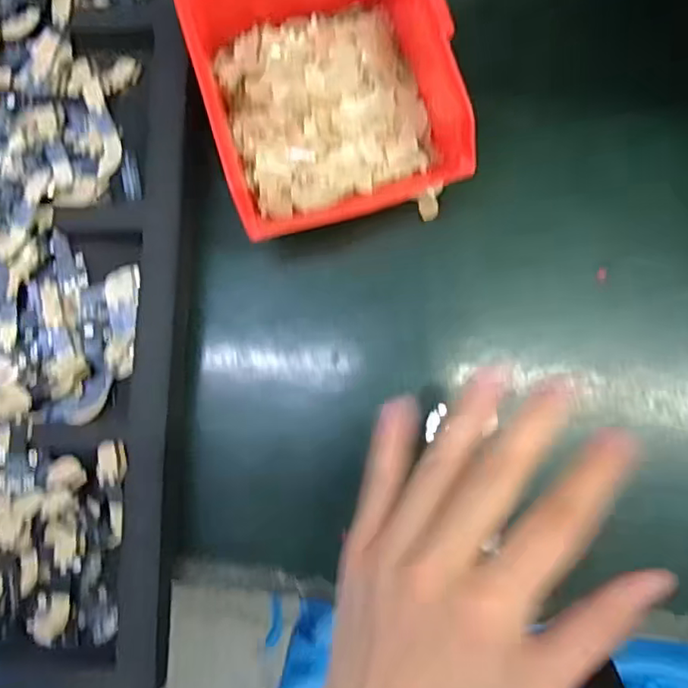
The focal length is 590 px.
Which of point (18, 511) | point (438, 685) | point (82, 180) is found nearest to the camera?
point (438, 685)

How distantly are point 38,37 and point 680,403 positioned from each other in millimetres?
414

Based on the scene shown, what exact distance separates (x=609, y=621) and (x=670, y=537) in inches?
4.09

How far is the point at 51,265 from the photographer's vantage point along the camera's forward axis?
32.1 cm

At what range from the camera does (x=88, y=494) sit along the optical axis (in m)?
0.299

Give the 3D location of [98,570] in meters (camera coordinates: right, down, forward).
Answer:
(-0.129, 0.118, 0.300)

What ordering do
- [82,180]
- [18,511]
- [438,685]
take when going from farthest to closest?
1. [82,180]
2. [18,511]
3. [438,685]

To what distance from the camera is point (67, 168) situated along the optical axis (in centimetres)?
32.7

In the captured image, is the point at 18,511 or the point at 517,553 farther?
the point at 18,511

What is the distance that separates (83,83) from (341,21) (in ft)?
0.498

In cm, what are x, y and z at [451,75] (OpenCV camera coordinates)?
(5.0, -12.7, 27.9)

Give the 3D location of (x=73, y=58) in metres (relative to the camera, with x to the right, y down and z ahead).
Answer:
(-0.158, -0.166, 0.333)

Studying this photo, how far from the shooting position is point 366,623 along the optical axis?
23.0 centimetres

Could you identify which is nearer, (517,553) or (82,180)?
(517,553)

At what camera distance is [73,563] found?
0.980 ft

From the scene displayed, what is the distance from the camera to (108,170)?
329mm

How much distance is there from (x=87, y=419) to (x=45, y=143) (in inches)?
6.28

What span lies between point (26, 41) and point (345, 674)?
372 millimetres

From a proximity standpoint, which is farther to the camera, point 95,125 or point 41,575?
point 95,125

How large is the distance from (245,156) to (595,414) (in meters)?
0.232

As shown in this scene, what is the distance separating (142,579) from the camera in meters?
0.284

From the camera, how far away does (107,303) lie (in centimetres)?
31.9

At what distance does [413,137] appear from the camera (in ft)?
1.054
